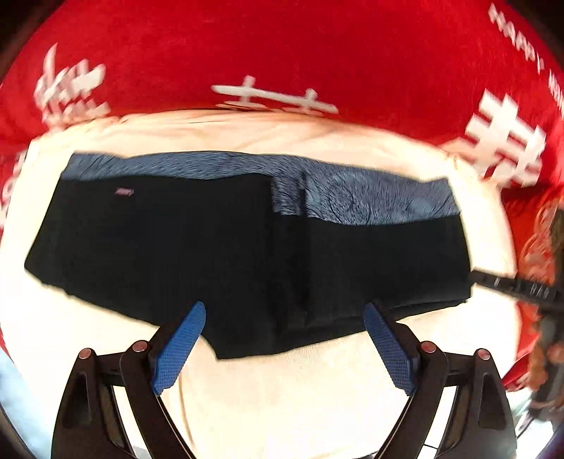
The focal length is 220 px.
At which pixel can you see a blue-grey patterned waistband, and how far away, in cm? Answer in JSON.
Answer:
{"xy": [214, 165], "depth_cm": 25.5}

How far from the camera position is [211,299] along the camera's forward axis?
20.0cm

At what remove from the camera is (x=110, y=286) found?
190 millimetres

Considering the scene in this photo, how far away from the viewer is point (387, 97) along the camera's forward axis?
0.223m

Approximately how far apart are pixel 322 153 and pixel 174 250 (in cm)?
23.4

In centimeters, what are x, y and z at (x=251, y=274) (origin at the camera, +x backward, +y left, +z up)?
(-20.8, 3.0, -3.5)

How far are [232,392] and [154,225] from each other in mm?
208

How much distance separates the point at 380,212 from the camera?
0.794ft

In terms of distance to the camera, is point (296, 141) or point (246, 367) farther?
point (296, 141)

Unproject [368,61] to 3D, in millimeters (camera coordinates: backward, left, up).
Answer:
(-175, -99, 202)

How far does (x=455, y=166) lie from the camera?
1.085ft

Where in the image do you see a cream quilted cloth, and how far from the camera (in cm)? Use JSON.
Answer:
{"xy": [317, 395], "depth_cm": 20.9}

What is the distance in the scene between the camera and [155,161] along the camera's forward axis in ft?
0.800

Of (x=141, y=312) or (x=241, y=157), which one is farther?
(x=241, y=157)

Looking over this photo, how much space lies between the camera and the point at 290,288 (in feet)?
0.670

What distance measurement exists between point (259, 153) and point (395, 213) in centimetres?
19.8

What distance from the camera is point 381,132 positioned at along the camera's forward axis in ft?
1.027

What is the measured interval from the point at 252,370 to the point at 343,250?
164 millimetres
